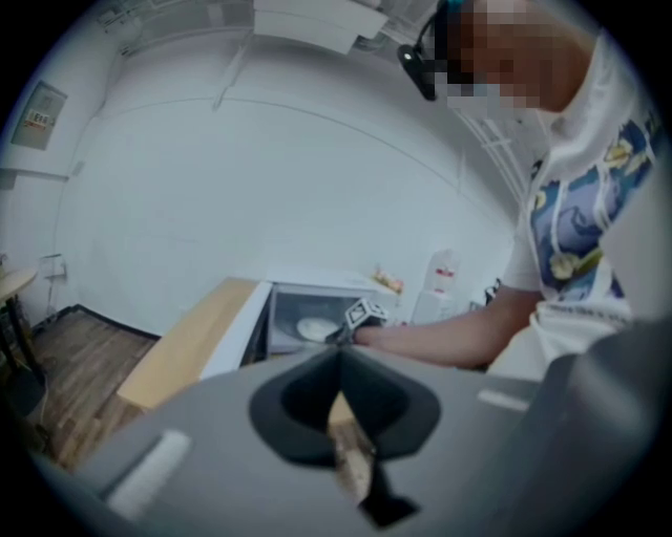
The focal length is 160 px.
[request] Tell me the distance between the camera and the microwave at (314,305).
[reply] Roughly 76.5 cm.
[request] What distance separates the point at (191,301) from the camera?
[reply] Roughly 92.6 cm.
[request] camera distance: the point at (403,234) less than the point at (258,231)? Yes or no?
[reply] No.
